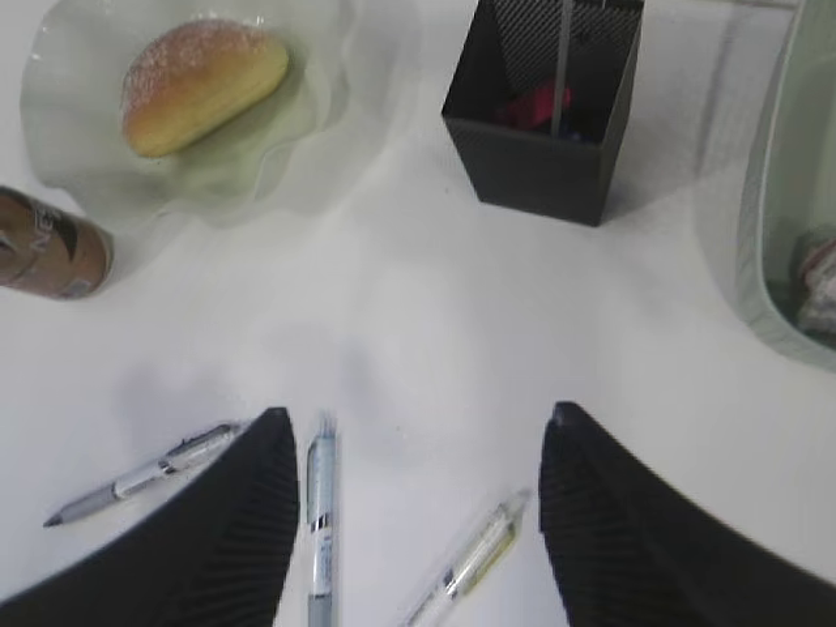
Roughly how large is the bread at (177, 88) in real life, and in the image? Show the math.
Physical size ≈ 10.4 cm
Edge pixels: (123, 123), (267, 33)
Size in pixels = √((267 − 123)² + (123 − 33)²) = 170 px
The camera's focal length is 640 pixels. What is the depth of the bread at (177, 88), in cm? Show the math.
Depth = focal length × physical size / size in pixels = 640 × 10.4 / 170 = 39.2 cm
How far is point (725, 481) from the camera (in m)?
0.317
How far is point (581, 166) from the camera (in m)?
0.281
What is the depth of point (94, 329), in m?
0.428
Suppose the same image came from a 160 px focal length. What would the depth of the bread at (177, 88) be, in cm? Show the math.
Depth = focal length × physical size / size in pixels = 160 × 10.4 / 170 = 9.8 cm
